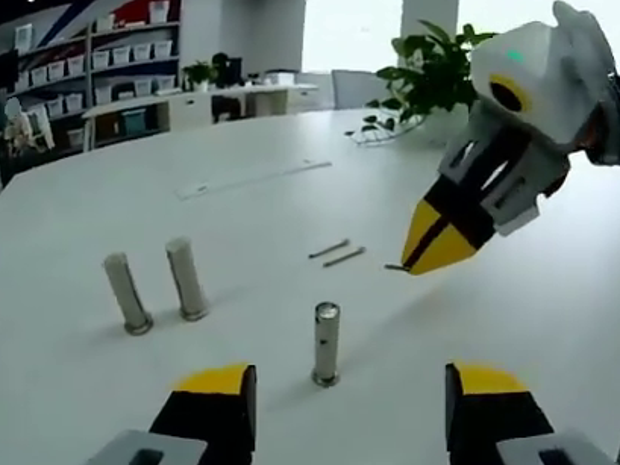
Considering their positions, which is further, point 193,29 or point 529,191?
point 193,29

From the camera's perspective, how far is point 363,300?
0.888 feet

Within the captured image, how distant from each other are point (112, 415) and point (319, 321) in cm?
15.6

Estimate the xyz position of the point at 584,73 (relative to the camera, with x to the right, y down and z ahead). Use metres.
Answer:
(0.135, -0.081, 0.101)

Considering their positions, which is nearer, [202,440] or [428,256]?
[202,440]

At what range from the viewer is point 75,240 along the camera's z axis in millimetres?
352

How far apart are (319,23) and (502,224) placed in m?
4.534

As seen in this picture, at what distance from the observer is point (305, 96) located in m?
3.263

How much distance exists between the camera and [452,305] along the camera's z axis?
26.2cm

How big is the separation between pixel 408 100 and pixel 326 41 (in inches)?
142.05

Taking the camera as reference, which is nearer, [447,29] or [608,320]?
[608,320]

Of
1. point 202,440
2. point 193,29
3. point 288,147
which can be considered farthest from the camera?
point 193,29

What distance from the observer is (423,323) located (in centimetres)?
24.4

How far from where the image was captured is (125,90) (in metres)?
3.918

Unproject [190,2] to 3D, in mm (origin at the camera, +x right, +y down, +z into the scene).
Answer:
(-2101, -3756, 4030)

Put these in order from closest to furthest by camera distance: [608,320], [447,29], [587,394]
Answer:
[587,394], [608,320], [447,29]

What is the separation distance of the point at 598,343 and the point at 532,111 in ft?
0.764

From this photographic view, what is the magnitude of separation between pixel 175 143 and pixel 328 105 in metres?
3.171

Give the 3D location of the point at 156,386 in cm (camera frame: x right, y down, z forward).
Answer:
(-10.8, 10.5, 18.4)

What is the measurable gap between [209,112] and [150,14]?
2959 millimetres

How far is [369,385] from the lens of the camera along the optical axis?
0.193m

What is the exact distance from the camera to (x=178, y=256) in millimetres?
221

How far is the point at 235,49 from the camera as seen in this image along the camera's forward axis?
4.911m
